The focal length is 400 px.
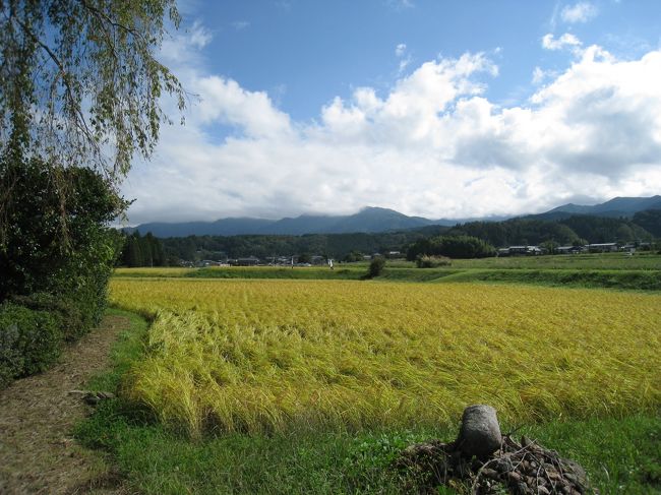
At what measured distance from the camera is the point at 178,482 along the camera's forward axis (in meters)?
4.18

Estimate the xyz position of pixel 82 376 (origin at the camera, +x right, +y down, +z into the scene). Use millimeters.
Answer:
(-5275, 2751, 8492)

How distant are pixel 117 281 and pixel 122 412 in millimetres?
37914

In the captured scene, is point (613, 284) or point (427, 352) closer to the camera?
point (427, 352)

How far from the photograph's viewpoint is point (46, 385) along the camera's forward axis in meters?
7.79

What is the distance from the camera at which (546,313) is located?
1686 cm

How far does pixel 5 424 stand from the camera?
5.97m

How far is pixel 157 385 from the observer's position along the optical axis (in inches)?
259

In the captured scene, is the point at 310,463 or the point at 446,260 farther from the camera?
the point at 446,260

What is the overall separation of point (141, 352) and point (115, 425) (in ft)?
17.3

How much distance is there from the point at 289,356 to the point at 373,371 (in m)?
2.32

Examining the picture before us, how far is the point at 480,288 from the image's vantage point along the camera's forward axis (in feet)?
113

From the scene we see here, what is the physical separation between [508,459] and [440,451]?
0.68 m

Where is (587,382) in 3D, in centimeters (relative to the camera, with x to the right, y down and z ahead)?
(460, 242, 714)

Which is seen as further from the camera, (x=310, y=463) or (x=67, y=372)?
(x=67, y=372)

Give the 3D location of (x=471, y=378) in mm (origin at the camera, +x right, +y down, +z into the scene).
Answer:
(2695, 2510, 7629)

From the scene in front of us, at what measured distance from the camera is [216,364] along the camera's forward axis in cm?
900

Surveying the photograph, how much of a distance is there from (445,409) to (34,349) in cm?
814

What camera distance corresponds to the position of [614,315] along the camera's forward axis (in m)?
16.1

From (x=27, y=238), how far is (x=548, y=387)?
1299 centimetres

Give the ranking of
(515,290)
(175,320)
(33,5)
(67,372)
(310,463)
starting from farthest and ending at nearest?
(515,290) → (175,320) → (67,372) → (33,5) → (310,463)

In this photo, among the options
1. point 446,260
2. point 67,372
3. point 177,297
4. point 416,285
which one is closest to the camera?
point 67,372

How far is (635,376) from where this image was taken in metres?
7.66
